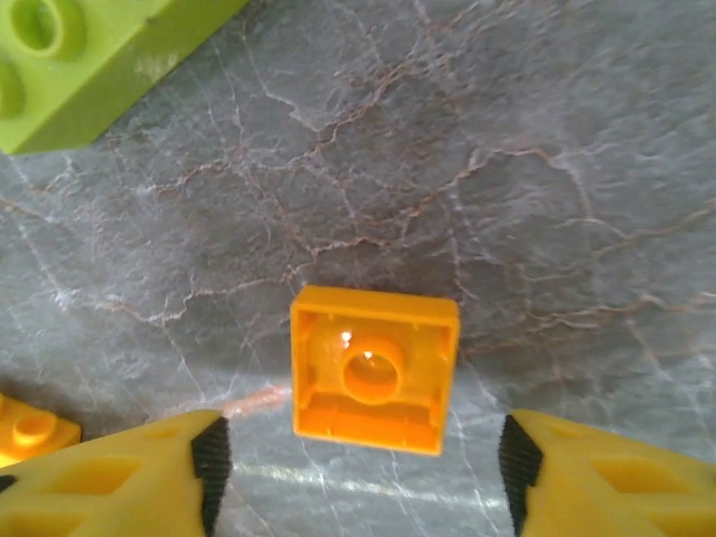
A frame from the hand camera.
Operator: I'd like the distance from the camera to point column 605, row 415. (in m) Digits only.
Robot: 0.097
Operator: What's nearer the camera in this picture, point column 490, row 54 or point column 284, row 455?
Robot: point column 490, row 54
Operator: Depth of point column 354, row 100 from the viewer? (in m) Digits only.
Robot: 0.082
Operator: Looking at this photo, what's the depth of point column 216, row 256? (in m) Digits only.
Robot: 0.098
